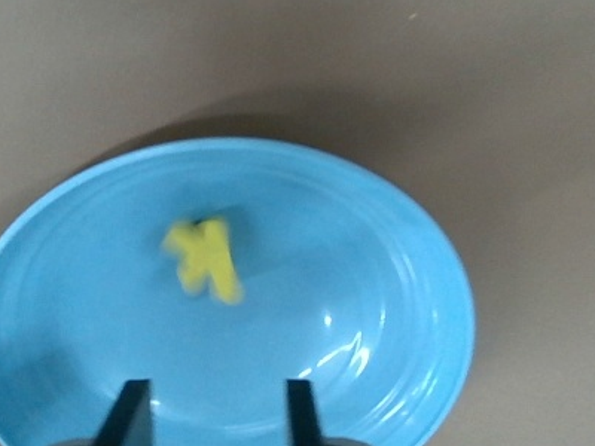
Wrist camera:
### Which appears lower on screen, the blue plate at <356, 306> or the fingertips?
the fingertips

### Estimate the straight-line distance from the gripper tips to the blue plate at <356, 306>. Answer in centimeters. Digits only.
9.2

